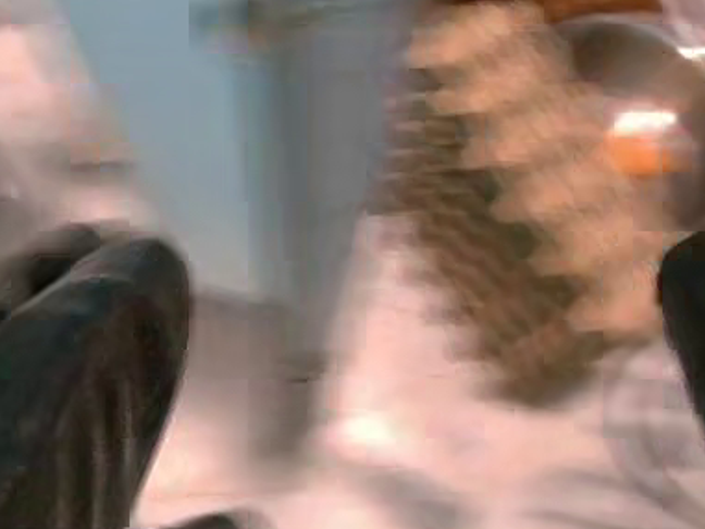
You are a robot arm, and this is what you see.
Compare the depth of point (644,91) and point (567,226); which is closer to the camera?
The nearer one is point (567,226).
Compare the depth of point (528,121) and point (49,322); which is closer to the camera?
The nearer one is point (49,322).
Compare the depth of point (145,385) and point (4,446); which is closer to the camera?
The nearer one is point (4,446).
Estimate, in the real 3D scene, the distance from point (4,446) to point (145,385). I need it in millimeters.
That's roughly 25 mm.
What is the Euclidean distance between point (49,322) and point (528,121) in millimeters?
It comes to 513 mm.
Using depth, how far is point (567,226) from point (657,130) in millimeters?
approx 425 mm
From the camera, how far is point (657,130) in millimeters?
It's about 869 mm away.
